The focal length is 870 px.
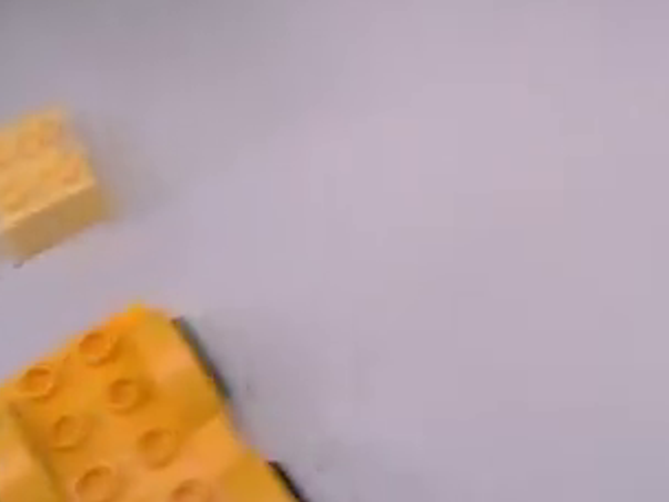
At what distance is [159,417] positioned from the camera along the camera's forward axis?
0.749ft

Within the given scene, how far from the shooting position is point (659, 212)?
27.4cm

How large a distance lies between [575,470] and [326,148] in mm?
128

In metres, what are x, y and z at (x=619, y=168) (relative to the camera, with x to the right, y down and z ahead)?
(0.095, -0.028, 0.282)

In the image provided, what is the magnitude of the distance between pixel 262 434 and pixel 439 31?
159 mm

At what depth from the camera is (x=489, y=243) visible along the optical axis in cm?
27.2

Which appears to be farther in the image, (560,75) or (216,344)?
(560,75)

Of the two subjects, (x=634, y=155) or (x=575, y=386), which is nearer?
(x=575, y=386)

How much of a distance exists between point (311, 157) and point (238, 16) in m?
0.071

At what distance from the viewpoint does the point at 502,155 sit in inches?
11.29

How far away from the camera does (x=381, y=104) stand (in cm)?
30.0

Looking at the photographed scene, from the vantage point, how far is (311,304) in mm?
264

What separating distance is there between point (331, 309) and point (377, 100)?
0.266 ft

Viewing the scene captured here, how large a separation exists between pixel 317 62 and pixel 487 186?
0.078 m

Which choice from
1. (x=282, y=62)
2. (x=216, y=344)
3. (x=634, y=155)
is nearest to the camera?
(x=216, y=344)

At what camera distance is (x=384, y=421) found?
0.246 meters

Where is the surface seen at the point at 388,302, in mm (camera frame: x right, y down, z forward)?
(17, 15, 263)

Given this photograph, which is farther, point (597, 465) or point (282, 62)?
point (282, 62)

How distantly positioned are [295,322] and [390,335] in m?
0.028

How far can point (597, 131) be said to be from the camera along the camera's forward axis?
11.42 inches

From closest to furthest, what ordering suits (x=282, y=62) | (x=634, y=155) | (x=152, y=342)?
1. (x=152, y=342)
2. (x=634, y=155)
3. (x=282, y=62)

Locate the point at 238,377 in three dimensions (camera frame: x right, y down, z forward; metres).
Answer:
(-0.027, 0.036, 0.255)

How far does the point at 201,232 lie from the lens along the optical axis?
27.8 centimetres
